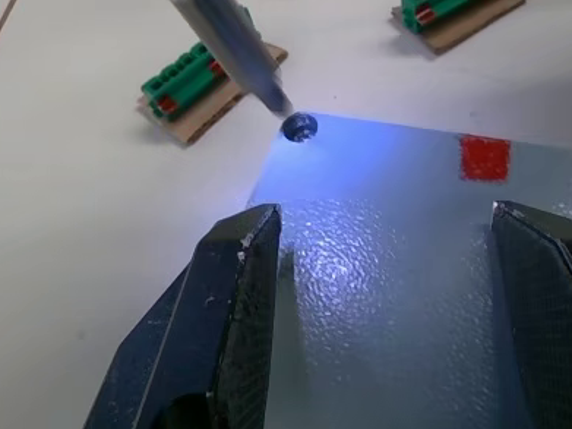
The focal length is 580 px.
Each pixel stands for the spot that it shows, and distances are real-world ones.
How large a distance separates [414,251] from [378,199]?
0.48 inches

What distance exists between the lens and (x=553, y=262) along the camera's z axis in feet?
0.234

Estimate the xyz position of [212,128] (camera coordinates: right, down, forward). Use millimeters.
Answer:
(-26, -31, 206)

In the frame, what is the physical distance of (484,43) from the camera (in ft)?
0.656

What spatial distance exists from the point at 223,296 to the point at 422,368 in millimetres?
38

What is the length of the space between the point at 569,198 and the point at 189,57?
0.459 feet

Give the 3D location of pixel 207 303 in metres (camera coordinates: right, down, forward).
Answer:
(-0.009, 0.010, 0.069)

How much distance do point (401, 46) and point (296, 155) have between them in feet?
0.367

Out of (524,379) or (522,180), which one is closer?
(524,379)

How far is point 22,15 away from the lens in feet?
0.864

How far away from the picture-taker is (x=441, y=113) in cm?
18.8

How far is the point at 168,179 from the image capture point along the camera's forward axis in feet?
0.656

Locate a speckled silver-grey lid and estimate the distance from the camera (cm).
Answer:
(446,295), 9.4 cm

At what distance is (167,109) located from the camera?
197 millimetres

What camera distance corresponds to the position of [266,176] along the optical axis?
114 millimetres

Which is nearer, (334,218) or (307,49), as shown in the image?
(334,218)

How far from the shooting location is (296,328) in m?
0.098

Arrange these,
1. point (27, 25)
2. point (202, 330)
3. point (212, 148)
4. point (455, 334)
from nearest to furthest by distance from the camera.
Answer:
1. point (202, 330)
2. point (455, 334)
3. point (212, 148)
4. point (27, 25)
